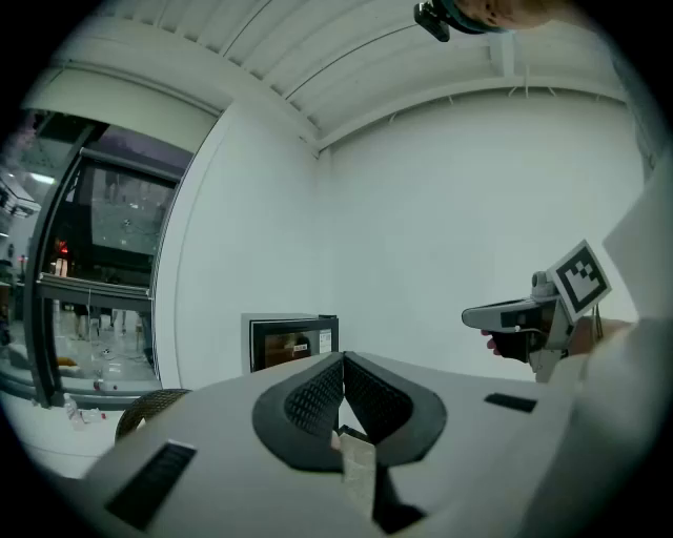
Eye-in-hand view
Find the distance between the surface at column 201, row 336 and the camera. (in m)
It's roughly 0.615 m from the lens.

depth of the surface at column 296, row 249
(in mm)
Somewhere near 1184 mm.

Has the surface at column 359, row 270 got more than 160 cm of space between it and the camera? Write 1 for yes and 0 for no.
0

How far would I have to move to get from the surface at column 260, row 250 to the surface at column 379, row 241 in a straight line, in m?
That's roughly 0.788 m.

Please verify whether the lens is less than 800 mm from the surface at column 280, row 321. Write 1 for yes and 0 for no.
1

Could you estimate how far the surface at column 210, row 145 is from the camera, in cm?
Close to 68.3 cm.

